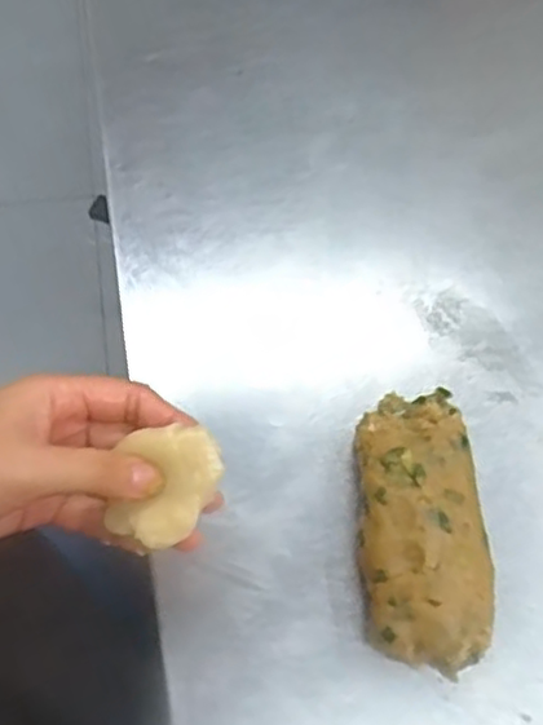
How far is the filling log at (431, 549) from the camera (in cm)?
37.3
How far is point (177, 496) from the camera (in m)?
0.326
